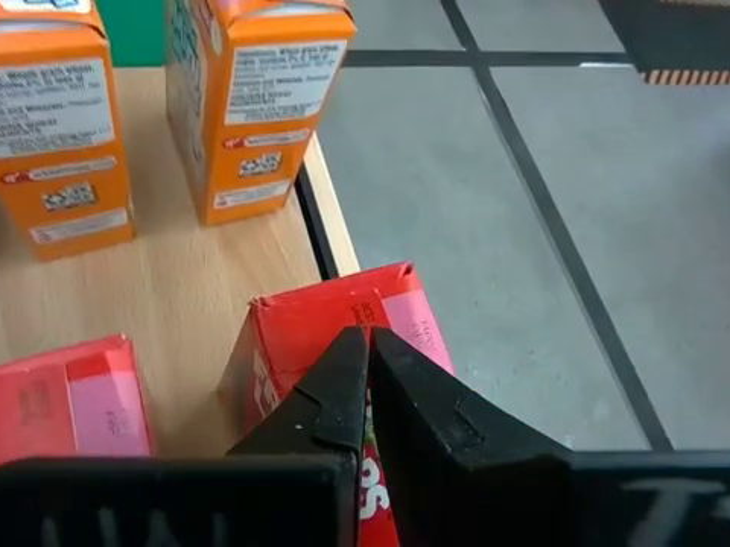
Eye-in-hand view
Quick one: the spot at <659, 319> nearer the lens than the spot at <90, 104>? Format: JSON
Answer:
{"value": false}
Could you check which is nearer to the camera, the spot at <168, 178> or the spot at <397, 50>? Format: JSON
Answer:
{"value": "spot at <168, 178>"}
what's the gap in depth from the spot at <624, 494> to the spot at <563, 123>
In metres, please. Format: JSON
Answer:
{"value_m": 1.609}
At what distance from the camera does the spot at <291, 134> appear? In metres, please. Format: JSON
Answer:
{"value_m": 0.186}
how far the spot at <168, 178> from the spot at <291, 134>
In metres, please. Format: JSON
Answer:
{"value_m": 0.086}
